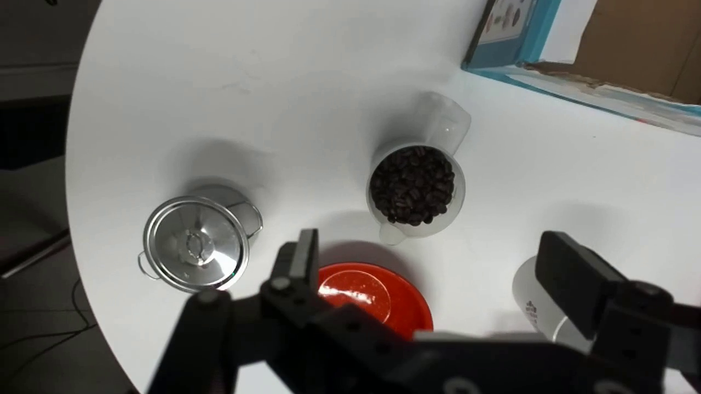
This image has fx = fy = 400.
the shiny lidded metal pot at <191, 240> distance from the open blue cardboard box at <499, 54>: 30 centimeters
pixel <527, 358> distance from pixel <334, 31>: 35 centimeters
pixel <409, 358> distance from pixel <82, 174>: 45 centimeters
pixel <31, 234> distance from pixel <472, 198>: 151 centimeters
distance camera to pixel <496, 354>: 9 centimeters
depth reading for the shiny lidded metal pot at <191, 240>: 37 centimeters
the open blue cardboard box at <499, 54> camera depth: 28 centimeters
pixel <409, 358> observed depth: 8 centimeters
